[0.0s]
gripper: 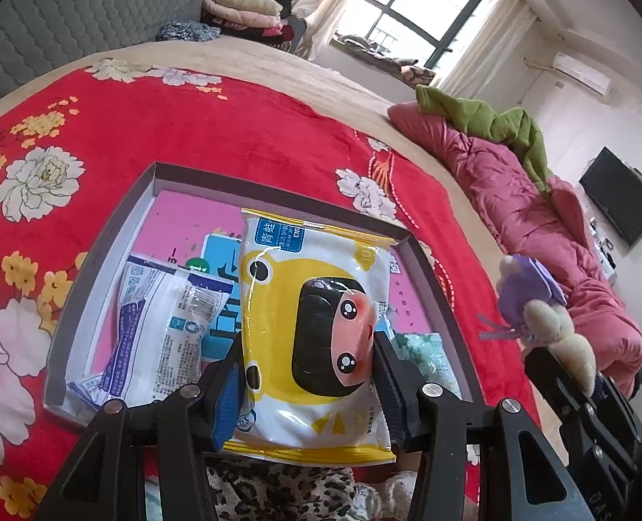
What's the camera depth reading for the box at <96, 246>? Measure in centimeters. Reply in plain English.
13.4 centimetres.

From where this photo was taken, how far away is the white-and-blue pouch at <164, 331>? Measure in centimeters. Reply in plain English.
About 12.4 centimetres from the camera.

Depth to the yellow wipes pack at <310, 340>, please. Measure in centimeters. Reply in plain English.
The depth is 10.5 centimetres.

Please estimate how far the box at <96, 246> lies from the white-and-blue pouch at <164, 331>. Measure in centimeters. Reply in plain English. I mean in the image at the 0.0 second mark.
7.9 centimetres or so.

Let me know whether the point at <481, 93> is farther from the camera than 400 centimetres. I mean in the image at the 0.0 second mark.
No.

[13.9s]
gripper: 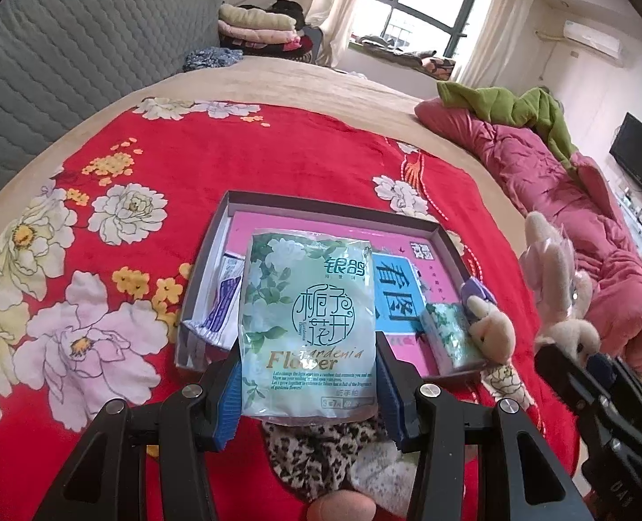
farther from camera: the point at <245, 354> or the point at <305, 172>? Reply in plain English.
The more distant is the point at <305, 172>.

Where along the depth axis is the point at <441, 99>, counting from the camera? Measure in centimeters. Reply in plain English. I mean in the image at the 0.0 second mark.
79.7 centimetres.

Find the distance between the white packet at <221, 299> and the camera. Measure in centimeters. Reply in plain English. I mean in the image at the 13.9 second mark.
About 21.1 centimetres.

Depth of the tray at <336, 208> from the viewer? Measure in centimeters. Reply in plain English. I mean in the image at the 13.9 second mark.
Around 34.8 centimetres.

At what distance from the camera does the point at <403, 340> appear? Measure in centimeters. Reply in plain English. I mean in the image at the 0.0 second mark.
The camera is 19.9 centimetres from the point at <403, 340>.

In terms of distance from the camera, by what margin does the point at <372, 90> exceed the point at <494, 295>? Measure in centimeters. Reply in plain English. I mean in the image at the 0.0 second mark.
It's 200.5 centimetres deeper.

